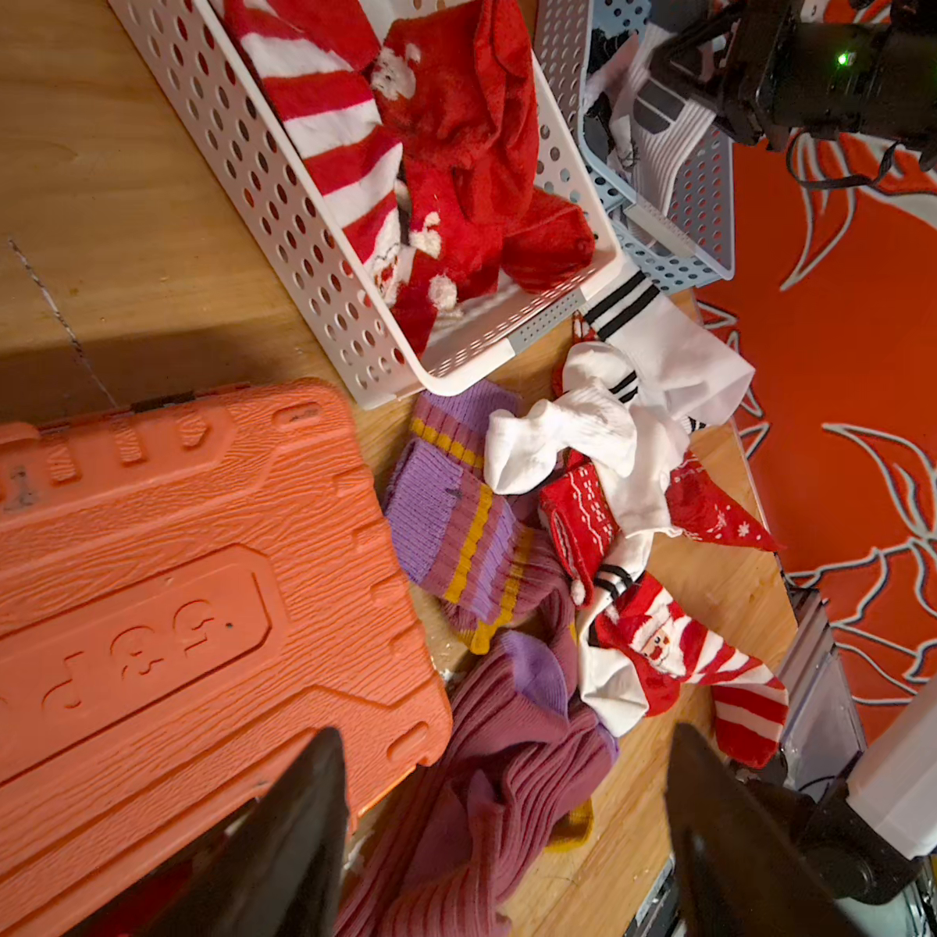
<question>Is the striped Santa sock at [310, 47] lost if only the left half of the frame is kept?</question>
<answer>no</answer>
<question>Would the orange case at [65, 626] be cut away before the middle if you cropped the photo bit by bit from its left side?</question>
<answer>yes</answer>
